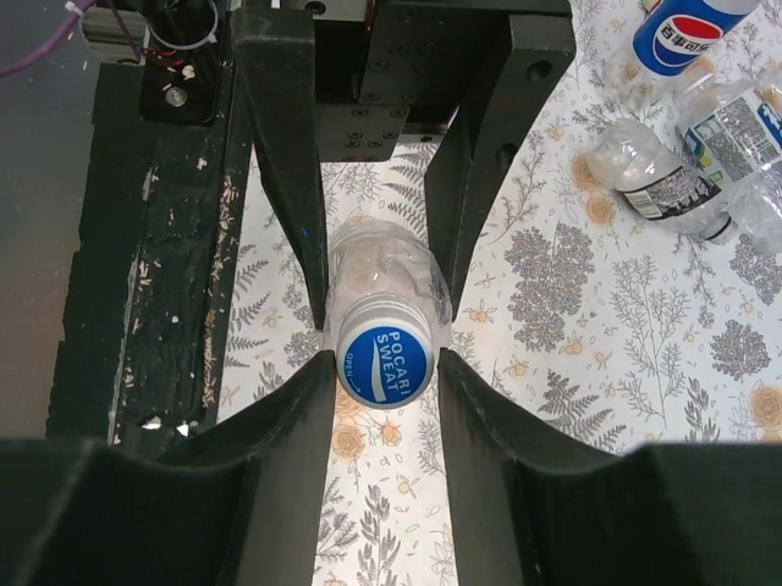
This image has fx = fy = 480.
> Nudge the cap near column 384, row 341 a little leftward in the picture: are the Pepsi bottle near column 679, row 29 and the cap near column 384, row 341 then further apart or closer together?
Further apart
> If the Pepsi bottle near column 679, row 29 were pushed straight toward the cap near column 384, row 341, which way would it move from the camera's view, right or left?
Left
